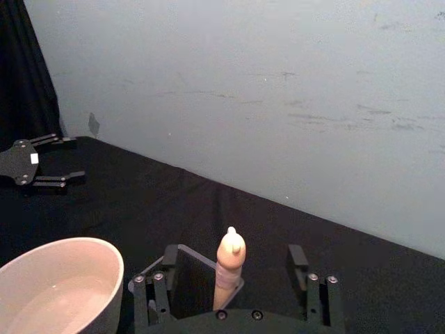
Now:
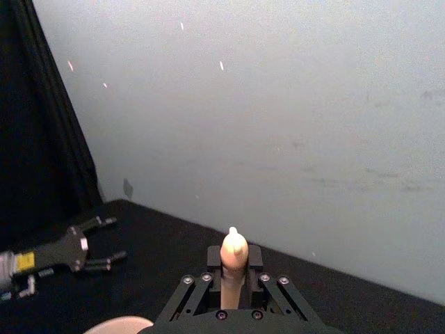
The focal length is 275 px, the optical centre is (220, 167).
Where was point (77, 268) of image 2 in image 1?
[23, 182]
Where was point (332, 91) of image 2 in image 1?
[337, 9]
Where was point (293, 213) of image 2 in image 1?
[272, 152]
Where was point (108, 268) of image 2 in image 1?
[62, 185]
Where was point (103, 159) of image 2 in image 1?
[67, 89]
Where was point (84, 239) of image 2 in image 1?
[35, 154]
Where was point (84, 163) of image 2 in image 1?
[44, 92]
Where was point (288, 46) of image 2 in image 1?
out of view
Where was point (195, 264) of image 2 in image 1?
[162, 199]
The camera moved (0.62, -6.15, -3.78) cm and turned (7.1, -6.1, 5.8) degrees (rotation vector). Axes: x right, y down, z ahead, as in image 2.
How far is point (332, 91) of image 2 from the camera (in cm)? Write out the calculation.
Match in image 1: (337, 9)
Lens distortion: small
Corrected for the turn = (337, 9) rotated by (-7.1, 6.1, -5.8) degrees = (349, 33)
Disparity in y = 33 − 91 = -58 px
Pixels from centre = 33 − 167 = -134 px
Depth = (focal length × move down − pixels from centre × move ahead) ÷ disparity = (275 × (-6.15) − (-134) × (-3.78)) ÷ (-58) = (-1691.25 − 506.52) ÷ (-58) = -2197.77 ÷ (-58) = 37.9 cm
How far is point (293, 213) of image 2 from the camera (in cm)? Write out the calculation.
Match in image 1: (272, 152)
Lens distortion: small
Corrected for the turn = (272, 152) rotated by (-7.1, 6.1, -5.8) degrees = (303, 179)
Disparity in y = 179 − 213 = -34 px
Pixels from centre = 179 − 167 = 12 px
Depth = (focal length × move down − pixels from centre × move ahead) ÷ disparity = (275 × (-6.15) − 12 × (-3.78)) ÷ (-34) = (-1691.25 − (-45.36)) ÷ (-34) = -1645.89 ÷ (-34) = 48.4 cm
